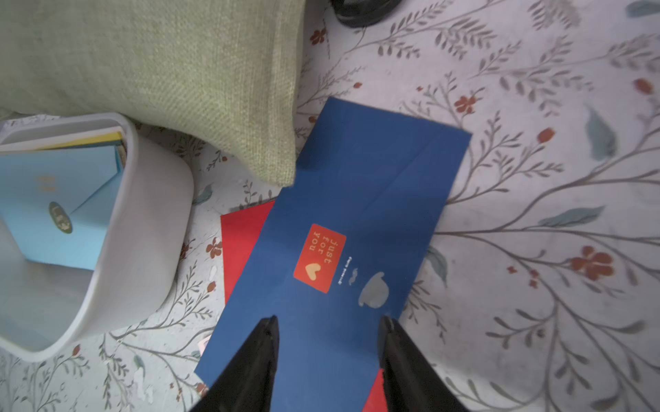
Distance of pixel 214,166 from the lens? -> roughly 0.221 m
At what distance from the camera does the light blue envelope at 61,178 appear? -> roughly 0.187 m
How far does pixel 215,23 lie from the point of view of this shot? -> roughly 0.119 m
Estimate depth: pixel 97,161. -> roughly 0.167 m
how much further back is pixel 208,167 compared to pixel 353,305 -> roughly 0.074 m
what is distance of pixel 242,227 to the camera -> roughly 0.192 m
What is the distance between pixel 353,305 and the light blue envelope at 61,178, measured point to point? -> roughly 0.250 m
